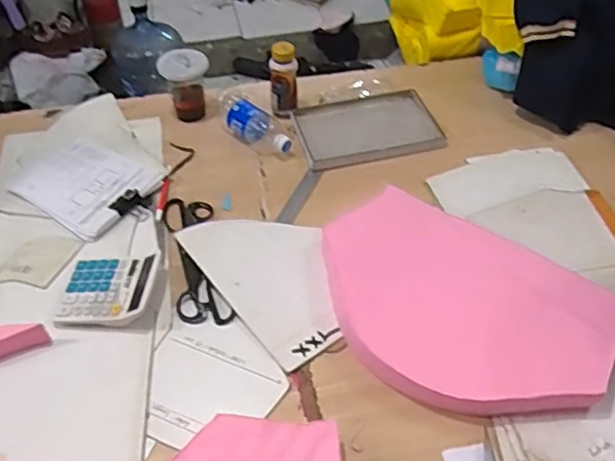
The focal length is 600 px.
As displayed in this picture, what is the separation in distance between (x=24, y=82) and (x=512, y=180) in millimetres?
2035

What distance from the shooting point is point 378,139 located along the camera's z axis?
1.11 meters

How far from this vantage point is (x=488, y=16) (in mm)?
1197

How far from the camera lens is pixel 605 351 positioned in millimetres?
761

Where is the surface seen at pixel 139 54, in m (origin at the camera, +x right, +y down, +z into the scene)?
(-0.692, -0.722, 2.479)

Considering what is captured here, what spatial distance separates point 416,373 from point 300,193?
420 millimetres

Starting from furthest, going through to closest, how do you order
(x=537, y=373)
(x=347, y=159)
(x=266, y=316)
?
(x=347, y=159), (x=266, y=316), (x=537, y=373)

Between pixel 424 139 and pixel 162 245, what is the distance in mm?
517

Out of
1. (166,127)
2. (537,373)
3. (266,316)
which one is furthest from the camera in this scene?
(166,127)

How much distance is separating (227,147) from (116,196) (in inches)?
9.20

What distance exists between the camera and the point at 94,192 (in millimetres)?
1047

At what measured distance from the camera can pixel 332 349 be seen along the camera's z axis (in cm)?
83.9

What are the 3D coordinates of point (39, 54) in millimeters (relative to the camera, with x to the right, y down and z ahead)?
(-1050, -690, 2364)

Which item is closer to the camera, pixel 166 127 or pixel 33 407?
pixel 33 407

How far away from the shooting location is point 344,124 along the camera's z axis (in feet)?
3.82

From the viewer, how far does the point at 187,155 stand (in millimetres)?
1132

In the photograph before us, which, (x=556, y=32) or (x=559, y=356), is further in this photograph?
(x=556, y=32)

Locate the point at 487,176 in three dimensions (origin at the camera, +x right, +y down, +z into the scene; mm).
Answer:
(318, -95, 1070)

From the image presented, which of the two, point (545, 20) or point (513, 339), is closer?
point (513, 339)

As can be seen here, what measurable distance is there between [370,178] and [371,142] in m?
0.11

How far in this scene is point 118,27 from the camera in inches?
106.99

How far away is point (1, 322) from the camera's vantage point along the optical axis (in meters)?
0.86

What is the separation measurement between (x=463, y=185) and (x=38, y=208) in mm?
730
